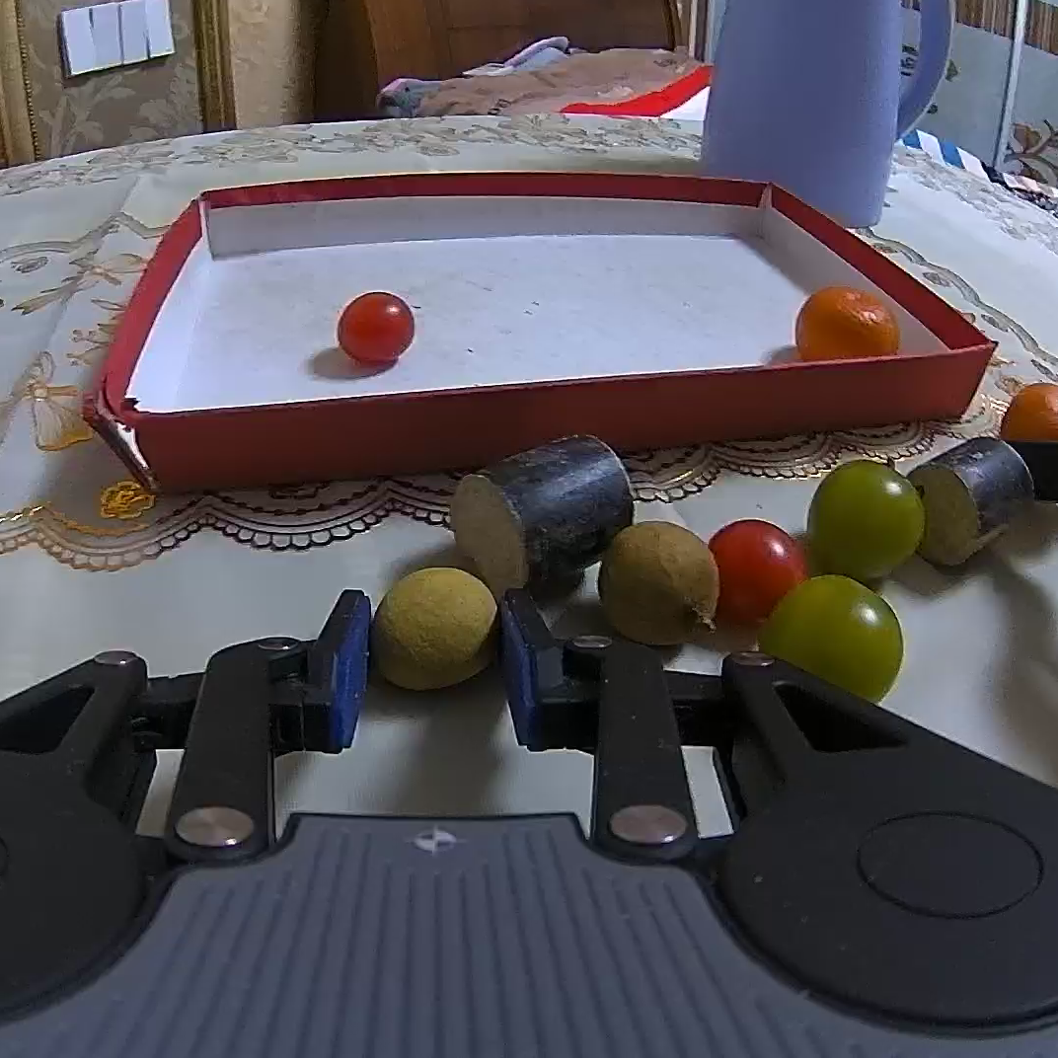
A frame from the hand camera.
Ignoring the half of the frame that the mandarin at pixel <846, 324> is missing from, which half remains to look at, right or left?
a) left
b) right
b
If a reach ended at the mandarin at pixel <846, 324> instead of the yellow-brown longan, which way must the arm go to fix it, right or left?
a) left
b) right
a
For which would a laser rangefinder at the camera measure a longer light flight time: the yellow-brown longan or the red cherry tomato at pixel <377, 327>?
a) the yellow-brown longan
b) the red cherry tomato
b
